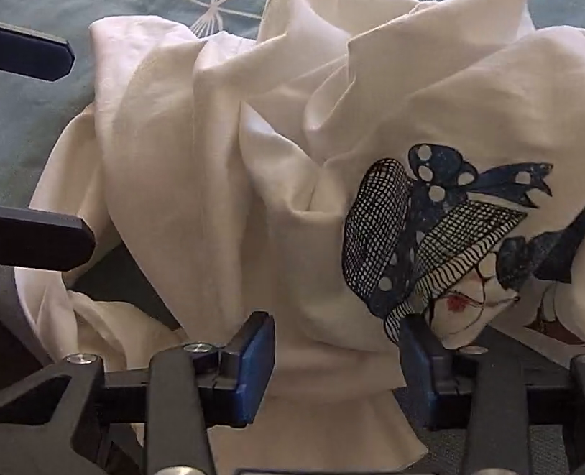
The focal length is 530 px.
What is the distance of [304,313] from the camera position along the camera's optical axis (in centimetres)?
15.4

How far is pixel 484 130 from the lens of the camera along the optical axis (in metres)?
0.123

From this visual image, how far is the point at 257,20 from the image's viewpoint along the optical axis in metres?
0.390

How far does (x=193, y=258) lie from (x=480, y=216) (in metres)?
0.093

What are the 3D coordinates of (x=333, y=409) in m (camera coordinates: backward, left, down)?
(-0.205, -0.015, 0.068)

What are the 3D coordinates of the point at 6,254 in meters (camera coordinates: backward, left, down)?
(-0.129, 0.077, 0.005)

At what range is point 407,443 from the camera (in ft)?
0.633

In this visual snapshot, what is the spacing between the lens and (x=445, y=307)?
0.137 metres

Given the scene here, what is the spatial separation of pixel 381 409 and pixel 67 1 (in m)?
0.498

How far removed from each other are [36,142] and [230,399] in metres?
0.323

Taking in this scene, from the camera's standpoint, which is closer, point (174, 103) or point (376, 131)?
point (376, 131)

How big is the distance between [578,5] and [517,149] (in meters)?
0.326

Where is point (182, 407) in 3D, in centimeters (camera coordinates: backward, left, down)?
(-8.0, 1.7, 2.7)

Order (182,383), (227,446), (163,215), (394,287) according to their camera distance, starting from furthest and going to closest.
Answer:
(227,446)
(163,215)
(394,287)
(182,383)

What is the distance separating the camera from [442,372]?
0.097 metres

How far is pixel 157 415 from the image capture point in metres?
0.077

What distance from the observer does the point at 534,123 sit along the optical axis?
0.117m

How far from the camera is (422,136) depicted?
13.1 cm

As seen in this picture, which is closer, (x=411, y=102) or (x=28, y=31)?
(x=411, y=102)

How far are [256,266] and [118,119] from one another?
82 millimetres

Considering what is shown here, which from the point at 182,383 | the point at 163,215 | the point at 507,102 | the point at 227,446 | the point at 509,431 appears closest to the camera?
the point at 509,431

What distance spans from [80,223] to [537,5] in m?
0.372

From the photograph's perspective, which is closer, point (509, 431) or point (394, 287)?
point (509, 431)
